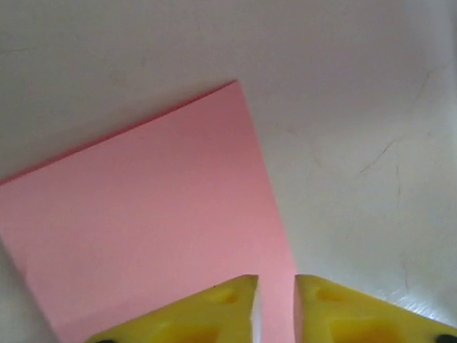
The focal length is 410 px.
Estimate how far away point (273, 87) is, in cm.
18.3
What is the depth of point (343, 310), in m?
0.073
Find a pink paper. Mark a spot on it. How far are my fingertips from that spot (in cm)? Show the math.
Where the fingertips would meet: pixel (277, 295), depth: about 9.4 cm
Pink paper: pixel (159, 212), depth: about 15.8 cm
Forward = object depth - fingertip depth = 15.8 - 9.4 = 6.4 cm
Right of the fingertips: about -4.4 cm
Down from the fingertips: about -0.8 cm
Straight-line distance = sqrt(forward^2 + right^2 + down^2) = sqrt(6.4^2 + (-4.4)^2 + (-0.8)^2) = 7.8 cm
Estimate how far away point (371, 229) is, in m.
0.249
